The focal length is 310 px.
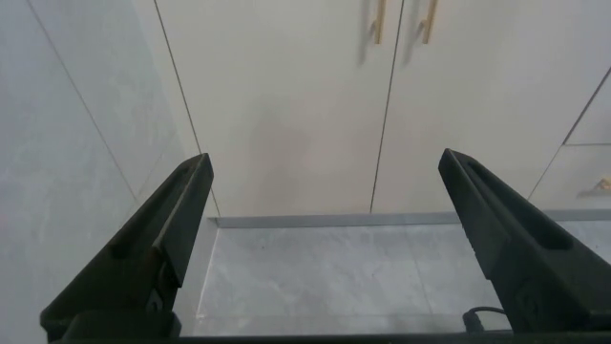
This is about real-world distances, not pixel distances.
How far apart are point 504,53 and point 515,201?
0.592m

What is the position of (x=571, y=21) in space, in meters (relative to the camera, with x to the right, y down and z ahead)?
(0.458, -0.264, 0.528)

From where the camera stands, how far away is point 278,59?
1.792 feet

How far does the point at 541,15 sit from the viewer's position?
51.9 centimetres

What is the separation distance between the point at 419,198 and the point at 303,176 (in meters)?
0.308

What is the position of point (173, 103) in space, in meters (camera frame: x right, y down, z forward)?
(-0.248, -0.136, 0.587)

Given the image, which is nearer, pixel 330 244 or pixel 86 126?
pixel 86 126

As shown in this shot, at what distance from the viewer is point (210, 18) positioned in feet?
1.639

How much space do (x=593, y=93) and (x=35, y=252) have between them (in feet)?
3.071

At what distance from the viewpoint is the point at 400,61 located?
558mm

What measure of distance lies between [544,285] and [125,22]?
54.9 centimetres

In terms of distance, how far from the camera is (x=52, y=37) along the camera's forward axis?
1.070ft

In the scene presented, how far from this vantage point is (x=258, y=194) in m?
0.752

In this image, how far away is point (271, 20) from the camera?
1.656 ft

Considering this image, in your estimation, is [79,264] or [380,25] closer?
[79,264]

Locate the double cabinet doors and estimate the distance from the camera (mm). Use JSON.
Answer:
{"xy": [285, 105], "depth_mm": 604}

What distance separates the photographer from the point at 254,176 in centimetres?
71.4

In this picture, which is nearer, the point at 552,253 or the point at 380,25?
the point at 552,253
